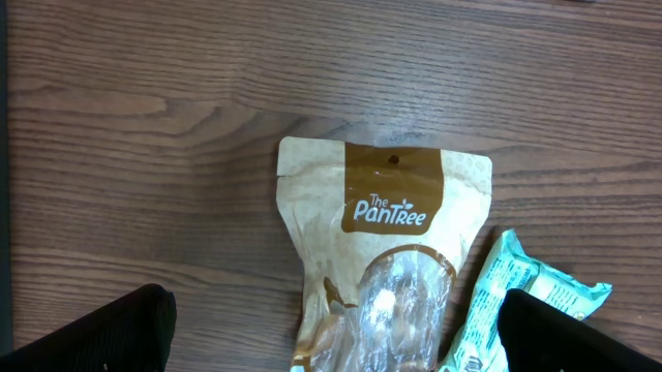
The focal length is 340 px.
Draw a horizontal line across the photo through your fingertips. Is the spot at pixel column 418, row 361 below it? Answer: yes
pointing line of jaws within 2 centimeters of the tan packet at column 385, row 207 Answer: no
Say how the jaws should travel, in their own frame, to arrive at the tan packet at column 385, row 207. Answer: 3.5 centimeters right; 3.6 centimeters down; 12.0 centimeters forward
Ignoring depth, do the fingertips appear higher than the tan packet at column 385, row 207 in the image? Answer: no
